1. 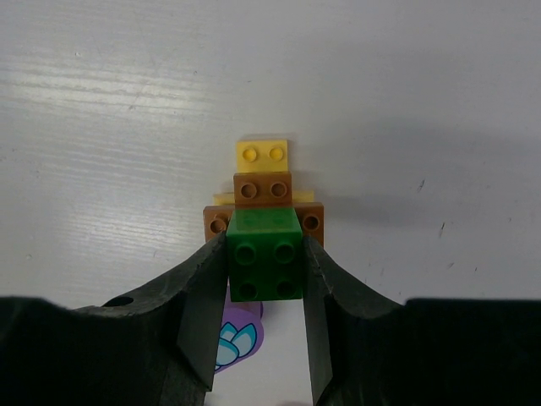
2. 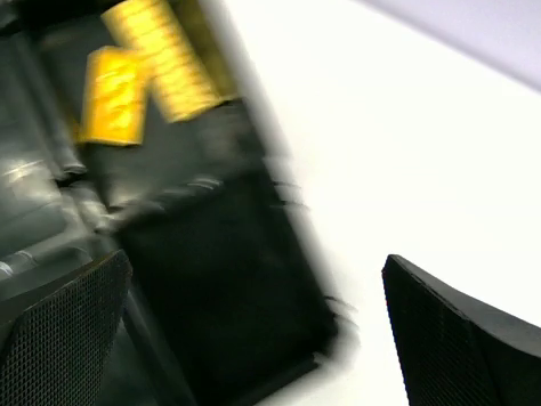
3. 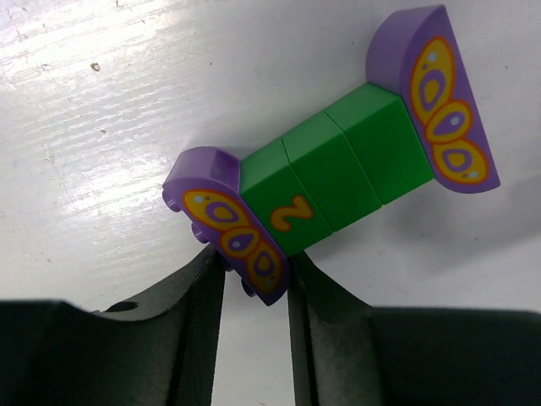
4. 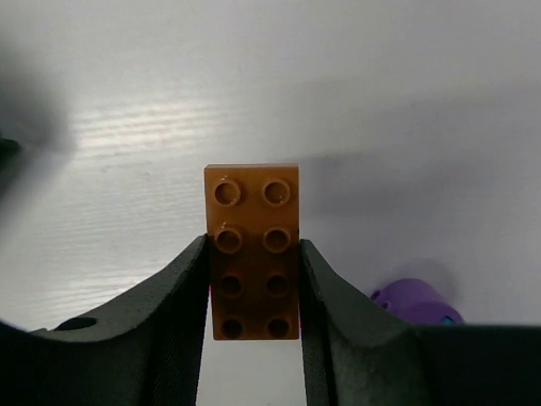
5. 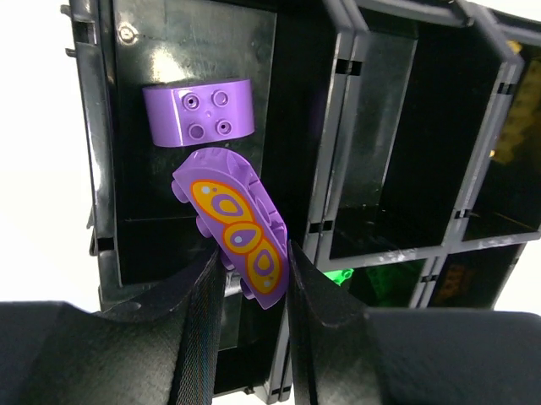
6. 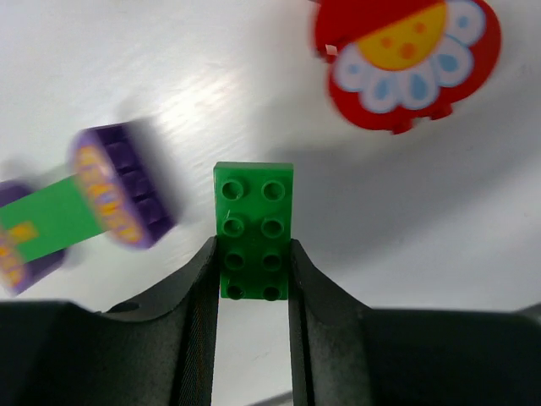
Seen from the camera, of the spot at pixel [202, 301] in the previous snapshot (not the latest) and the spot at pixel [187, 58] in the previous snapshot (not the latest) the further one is the spot at pixel [187, 58] in the previous snapshot (not the latest).
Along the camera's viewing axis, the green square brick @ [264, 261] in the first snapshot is 0.141 metres out.
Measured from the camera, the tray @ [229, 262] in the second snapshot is 0.369 metres away.
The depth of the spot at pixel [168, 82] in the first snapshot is 0.203 metres.
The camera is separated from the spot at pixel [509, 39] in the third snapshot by 0.127 metres.
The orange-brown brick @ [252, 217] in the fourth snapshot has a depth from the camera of 0.132 metres.
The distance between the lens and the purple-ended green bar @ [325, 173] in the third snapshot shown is 0.108 metres.
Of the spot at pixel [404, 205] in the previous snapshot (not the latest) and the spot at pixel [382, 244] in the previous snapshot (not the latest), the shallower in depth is the spot at pixel [382, 244] in the previous snapshot (not the latest).
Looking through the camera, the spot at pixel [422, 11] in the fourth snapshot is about 0.188 metres away.
